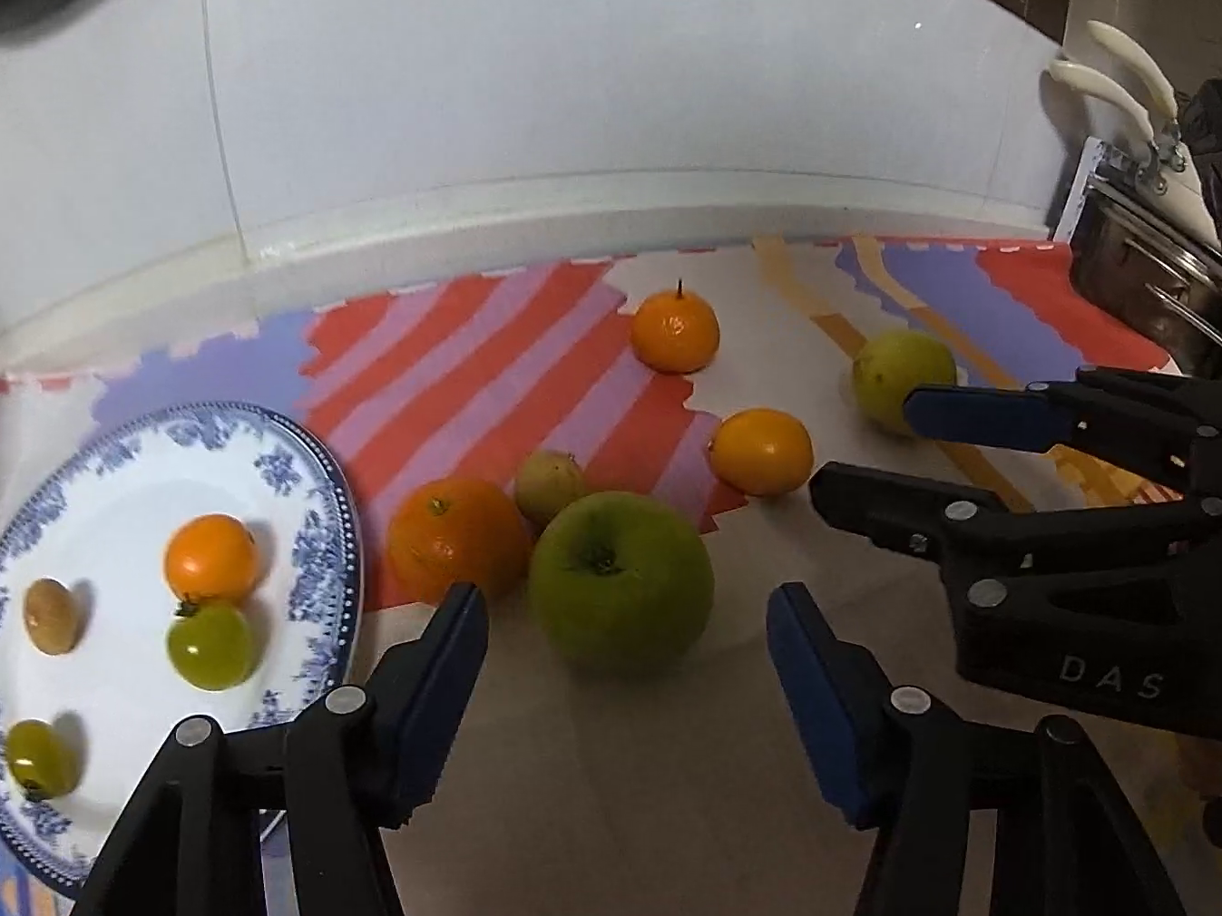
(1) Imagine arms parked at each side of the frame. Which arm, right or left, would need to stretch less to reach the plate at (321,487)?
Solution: Left
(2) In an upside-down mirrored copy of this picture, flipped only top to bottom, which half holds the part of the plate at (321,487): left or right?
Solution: Left
